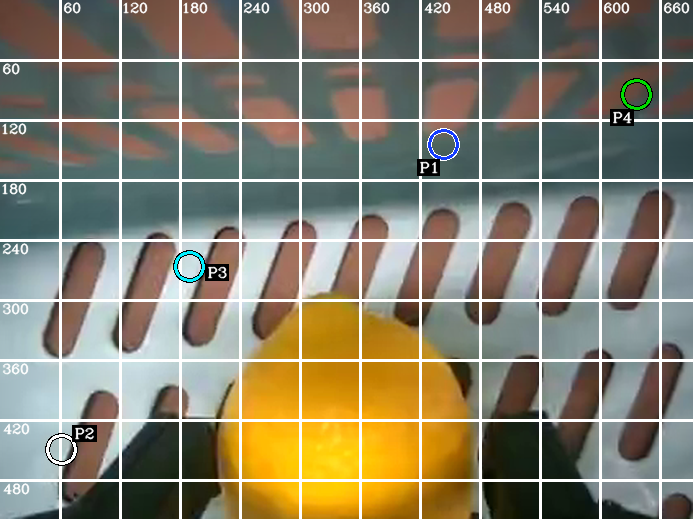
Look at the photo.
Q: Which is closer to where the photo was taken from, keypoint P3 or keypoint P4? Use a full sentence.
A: From the camera's viewpoint, the closer of keypoint P3 and keypoint P4 is keypoint P4.
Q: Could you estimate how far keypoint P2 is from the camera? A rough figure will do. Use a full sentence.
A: Seen from the camera, keypoint P2 lies at a depth of 206 mm.
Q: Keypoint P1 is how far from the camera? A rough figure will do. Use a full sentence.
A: In camera coordinates, keypoint P1 has a depth of 181 mm.
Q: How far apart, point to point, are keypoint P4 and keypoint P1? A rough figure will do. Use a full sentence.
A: Going straight from keypoint P4 to keypoint P1 covers 58 mm.
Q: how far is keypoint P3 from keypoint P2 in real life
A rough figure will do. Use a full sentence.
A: Measured point to point, keypoint P2 and keypoint P3 are 70 mm apart.
